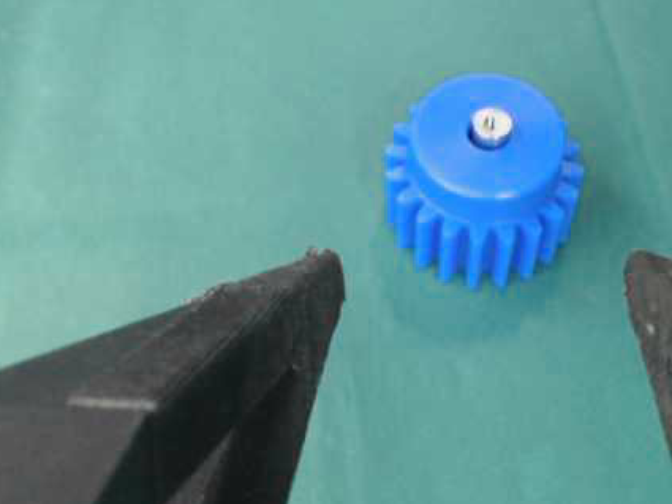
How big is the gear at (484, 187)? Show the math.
True size: about 6.7 cm
Opposite edges: (484, 75), (484, 277)
Apparent size = 277 - 75 = 202 px
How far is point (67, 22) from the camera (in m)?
0.387
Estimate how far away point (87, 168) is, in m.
0.353
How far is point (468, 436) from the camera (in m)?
0.314
